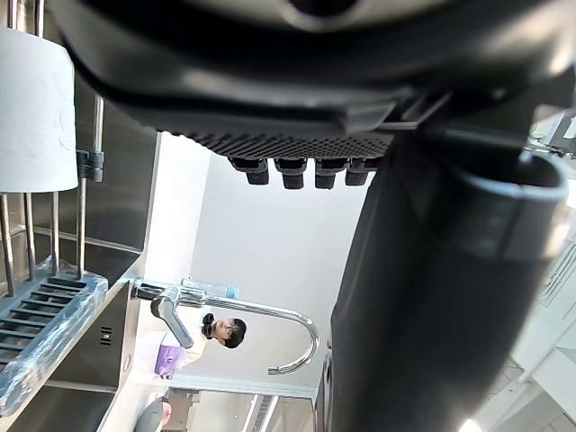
Looking through the camera, the cup near (x=36, y=108) is about 20.0 cm away.
Of pixel (x=302, y=156) and pixel (x=370, y=211), the camera is farther from pixel (x=302, y=156).
Pixel (x=302, y=156) and the cup near (x=36, y=108) sit about 23.6 cm from each other.
The range from the camera to pixel (x=300, y=149) is 8.4 cm.
Pixel (x=450, y=306) sits 5.0 cm from the camera.
Pixel (x=316, y=62) and pixel (x=356, y=322) differ in depth, and the closer of them is pixel (x=316, y=62).
A string stretched from pixel (x=356, y=322) to pixel (x=300, y=149) would measure 5.3 cm.
Pixel (x=441, y=282) has a depth from the camera of 5.0 cm.
